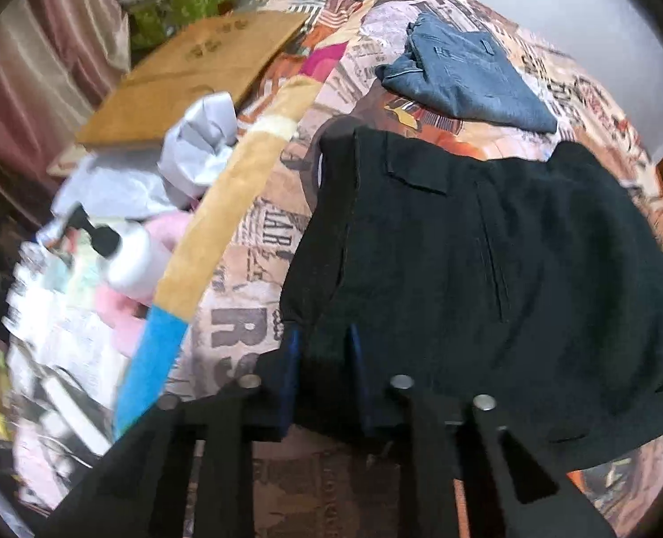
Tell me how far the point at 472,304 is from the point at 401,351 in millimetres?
44

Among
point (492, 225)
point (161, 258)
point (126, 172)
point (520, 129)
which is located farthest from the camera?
point (126, 172)

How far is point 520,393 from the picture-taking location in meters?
0.10

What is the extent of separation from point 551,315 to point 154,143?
450 mm

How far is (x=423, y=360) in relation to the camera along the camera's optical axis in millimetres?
109

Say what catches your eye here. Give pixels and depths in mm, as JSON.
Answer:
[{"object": "cardboard sheet", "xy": [190, 72], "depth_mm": 329}, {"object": "white pump bottle", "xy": [132, 259], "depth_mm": 198}, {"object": "printed blanket", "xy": [252, 259], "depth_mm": 139}, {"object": "grey cloth", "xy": [198, 153], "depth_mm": 262}]

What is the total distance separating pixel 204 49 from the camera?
36.2cm

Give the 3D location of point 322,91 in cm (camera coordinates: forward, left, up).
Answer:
(19.0, 0.6, 14.4)

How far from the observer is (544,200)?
0.14m

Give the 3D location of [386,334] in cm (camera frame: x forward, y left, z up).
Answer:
(11.3, -2.3, -2.8)

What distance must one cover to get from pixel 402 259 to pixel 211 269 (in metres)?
0.10

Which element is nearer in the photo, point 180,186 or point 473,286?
point 473,286

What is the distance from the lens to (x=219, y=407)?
0.212 feet

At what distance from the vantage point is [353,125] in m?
0.19

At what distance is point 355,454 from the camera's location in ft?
0.35

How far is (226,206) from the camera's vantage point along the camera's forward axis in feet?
0.48

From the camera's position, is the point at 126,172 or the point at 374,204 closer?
the point at 374,204

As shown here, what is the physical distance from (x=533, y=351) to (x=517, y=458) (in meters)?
0.08
